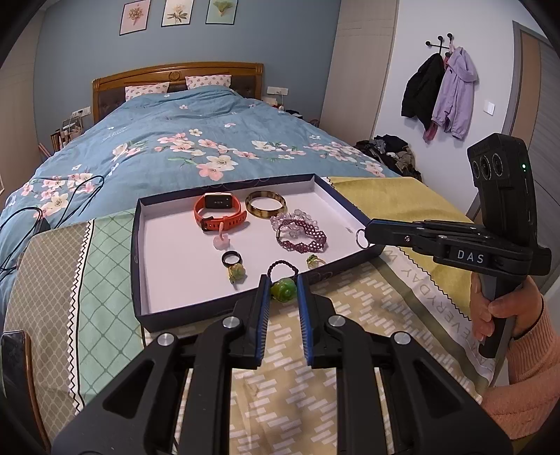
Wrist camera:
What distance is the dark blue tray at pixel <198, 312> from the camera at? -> 16.3 centimetres
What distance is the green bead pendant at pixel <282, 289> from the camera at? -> 12.3 centimetres
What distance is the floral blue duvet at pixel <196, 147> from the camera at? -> 63.4 centimetres
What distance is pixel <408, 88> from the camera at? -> 127.1 centimetres
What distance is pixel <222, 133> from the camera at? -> 89.3 centimetres
